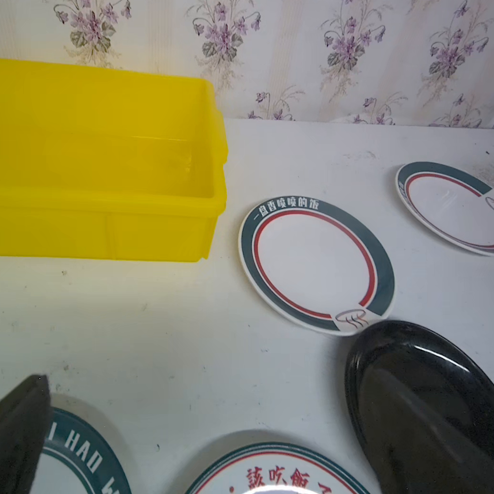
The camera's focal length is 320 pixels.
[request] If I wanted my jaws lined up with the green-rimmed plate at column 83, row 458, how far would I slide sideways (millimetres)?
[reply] Looks like 86 mm to the left.
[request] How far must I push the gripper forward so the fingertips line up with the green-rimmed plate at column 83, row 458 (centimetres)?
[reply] The green-rimmed plate at column 83, row 458: 6.8 cm.
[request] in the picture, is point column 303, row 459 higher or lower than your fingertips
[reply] In the picture, point column 303, row 459 appears lower than the fingertips.
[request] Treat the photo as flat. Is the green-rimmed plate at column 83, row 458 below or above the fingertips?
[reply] The green-rimmed plate at column 83, row 458 appears below the fingertips in the photo.
